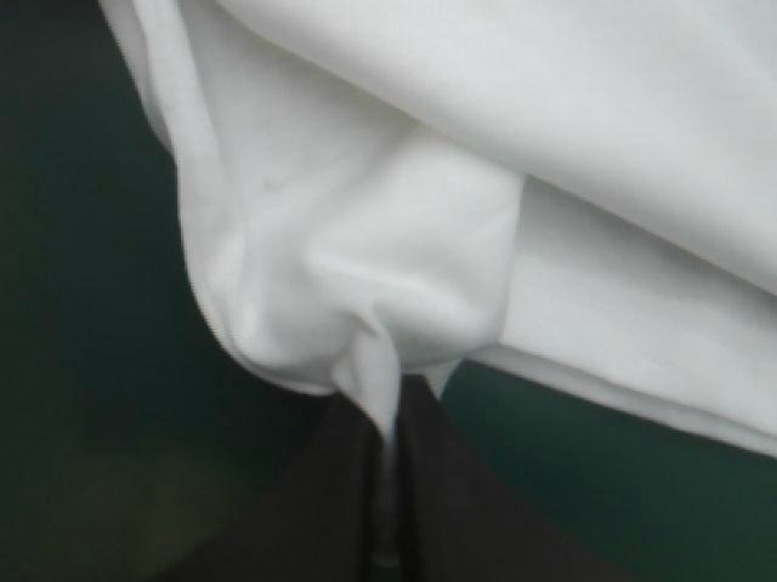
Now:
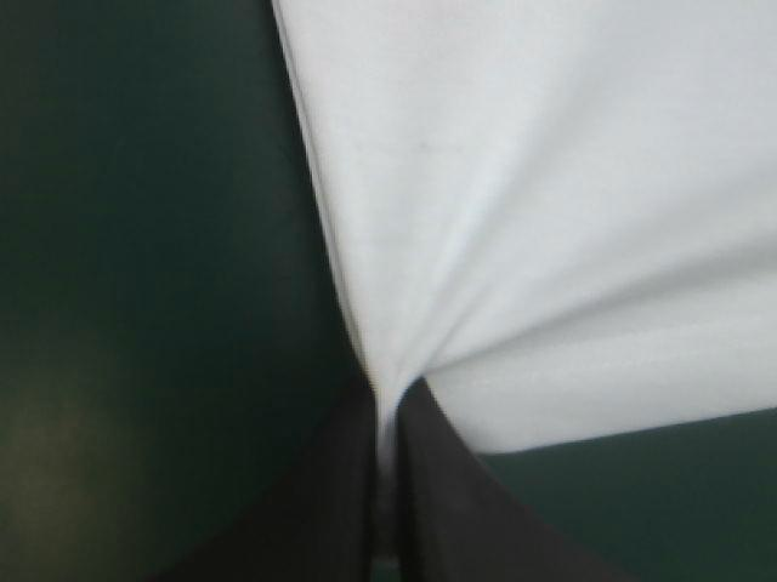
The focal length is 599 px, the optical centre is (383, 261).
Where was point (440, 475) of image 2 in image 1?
on the gripper
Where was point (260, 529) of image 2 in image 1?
on the gripper
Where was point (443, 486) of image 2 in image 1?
on the gripper
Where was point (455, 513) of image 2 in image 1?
on the gripper
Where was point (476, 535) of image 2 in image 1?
on the gripper
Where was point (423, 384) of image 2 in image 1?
on the gripper
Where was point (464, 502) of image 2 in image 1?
on the gripper
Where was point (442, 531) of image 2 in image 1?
on the gripper
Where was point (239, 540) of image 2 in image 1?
on the gripper
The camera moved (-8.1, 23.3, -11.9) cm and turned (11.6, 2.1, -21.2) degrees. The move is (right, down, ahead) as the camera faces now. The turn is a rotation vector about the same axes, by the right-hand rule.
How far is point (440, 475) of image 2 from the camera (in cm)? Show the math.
Same point in image 1: it moves with the camera, so can't triangulate
Estimated depth ≈ 8.1 cm
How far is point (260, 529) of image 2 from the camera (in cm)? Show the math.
Same point in image 1: it moves with the camera, so can't triangulate
Estimated depth ≈ 6.8 cm
